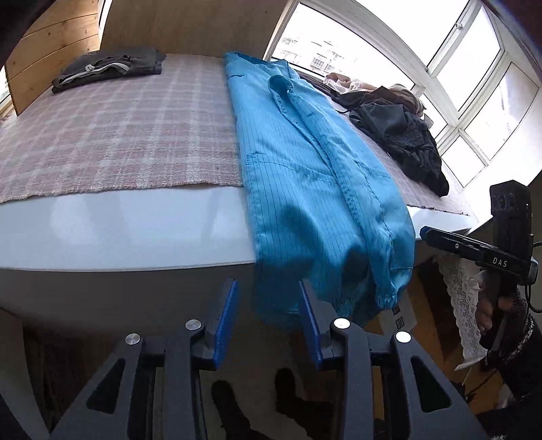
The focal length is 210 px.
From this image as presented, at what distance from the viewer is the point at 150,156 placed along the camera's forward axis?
0.185 m

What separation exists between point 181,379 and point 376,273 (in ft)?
0.704

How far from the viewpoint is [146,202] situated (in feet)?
0.515

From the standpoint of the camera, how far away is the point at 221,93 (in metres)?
0.322

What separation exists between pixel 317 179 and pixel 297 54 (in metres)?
0.823

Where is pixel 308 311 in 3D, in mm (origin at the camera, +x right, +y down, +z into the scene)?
(18, 39, 90)

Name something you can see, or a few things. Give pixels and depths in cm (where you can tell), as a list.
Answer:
- plaid mat (119, 135)
- long blue striped garment (305, 162): 24.7 cm
- folded dark garment (108, 66)

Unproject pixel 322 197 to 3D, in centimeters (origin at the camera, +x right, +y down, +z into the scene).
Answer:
(6.0, -3.3, 22.6)

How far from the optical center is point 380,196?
0.258 meters

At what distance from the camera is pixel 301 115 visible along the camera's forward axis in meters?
0.321

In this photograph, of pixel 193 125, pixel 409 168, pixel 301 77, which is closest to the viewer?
pixel 193 125

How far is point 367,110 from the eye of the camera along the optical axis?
498 mm

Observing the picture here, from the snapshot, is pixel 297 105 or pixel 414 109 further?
pixel 414 109

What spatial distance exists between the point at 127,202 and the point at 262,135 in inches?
6.47

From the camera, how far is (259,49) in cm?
51.9

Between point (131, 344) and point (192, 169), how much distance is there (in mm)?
170

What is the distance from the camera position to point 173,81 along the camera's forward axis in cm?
30.6

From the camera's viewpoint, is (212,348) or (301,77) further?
(301,77)
